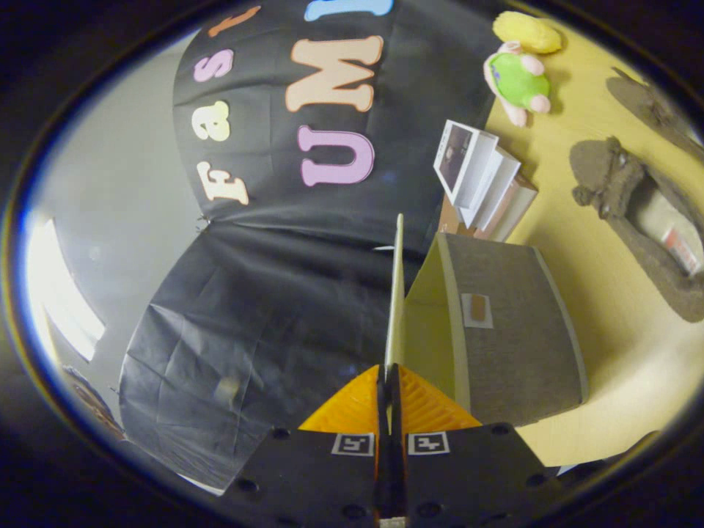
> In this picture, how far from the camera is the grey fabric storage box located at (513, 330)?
7.1 inches
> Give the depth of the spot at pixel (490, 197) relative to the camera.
13.9 inches
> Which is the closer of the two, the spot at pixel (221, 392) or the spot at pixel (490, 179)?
the spot at pixel (490, 179)
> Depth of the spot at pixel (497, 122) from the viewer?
16.5 inches
